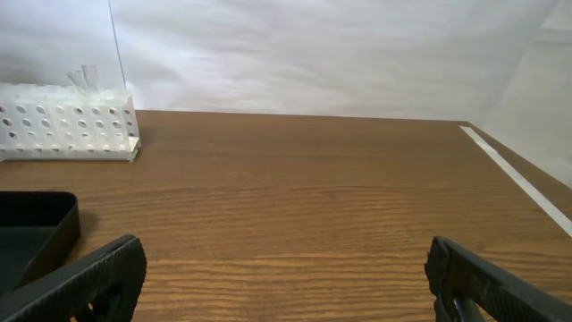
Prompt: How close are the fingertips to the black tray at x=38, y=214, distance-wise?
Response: That's about 33.2 cm.

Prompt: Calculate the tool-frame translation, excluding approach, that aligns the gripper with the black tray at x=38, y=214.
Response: Shift 26.2 cm left and 11.8 cm down.

